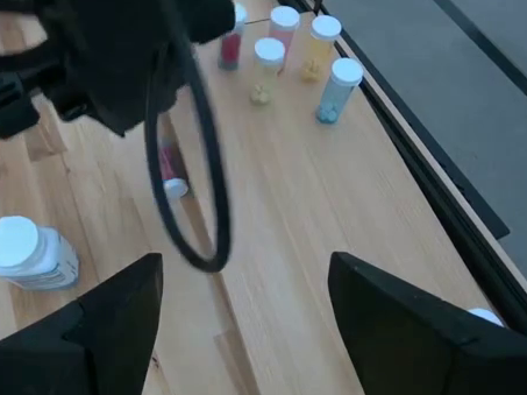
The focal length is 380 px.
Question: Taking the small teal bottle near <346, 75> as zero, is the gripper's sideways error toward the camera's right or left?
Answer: left

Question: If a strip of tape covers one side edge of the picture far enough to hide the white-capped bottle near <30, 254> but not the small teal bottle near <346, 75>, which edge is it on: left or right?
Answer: left

